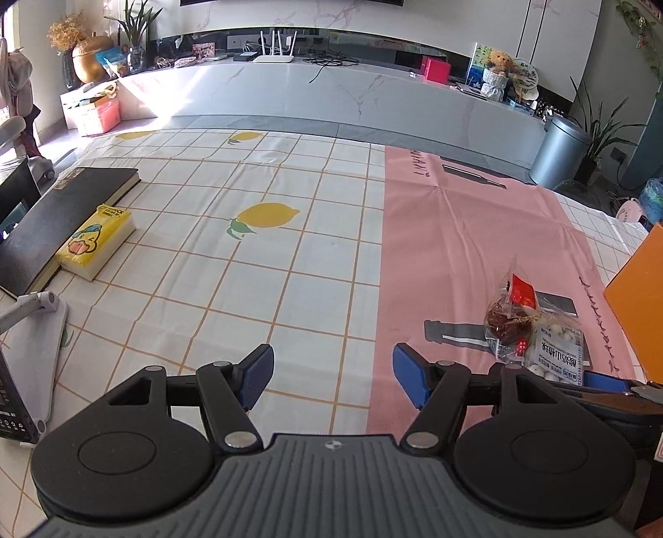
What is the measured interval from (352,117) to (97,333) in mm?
1524

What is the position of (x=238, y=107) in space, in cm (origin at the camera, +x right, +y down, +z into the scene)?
(-49.6, -89.4, 140.9)

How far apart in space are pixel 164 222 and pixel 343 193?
0.182 meters

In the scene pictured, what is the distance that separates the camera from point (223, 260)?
237mm

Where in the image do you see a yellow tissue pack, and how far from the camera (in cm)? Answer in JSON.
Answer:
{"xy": [95, 242], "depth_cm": 20.9}

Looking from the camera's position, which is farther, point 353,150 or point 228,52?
point 228,52

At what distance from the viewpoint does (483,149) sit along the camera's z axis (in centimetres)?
142.5

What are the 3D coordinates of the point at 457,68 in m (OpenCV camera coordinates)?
(0.708, -1.185, 1.356)

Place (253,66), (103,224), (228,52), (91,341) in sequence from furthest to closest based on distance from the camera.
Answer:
(228,52), (253,66), (103,224), (91,341)

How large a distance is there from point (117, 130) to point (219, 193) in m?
1.771

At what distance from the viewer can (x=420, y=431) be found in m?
0.063

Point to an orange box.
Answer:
(634,298)

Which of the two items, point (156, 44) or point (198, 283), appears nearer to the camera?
point (198, 283)

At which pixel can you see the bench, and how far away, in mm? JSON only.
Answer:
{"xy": [289, 257], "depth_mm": 246}

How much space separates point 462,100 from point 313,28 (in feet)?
2.886

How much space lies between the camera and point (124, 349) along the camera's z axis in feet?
0.573

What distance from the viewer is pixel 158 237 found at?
24.9cm

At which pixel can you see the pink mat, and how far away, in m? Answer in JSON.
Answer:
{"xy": [468, 231], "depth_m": 0.294}

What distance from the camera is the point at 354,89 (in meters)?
1.302

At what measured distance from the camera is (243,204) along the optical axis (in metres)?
0.287

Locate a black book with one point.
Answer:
(62, 219)

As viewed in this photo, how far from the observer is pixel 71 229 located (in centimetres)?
22.4
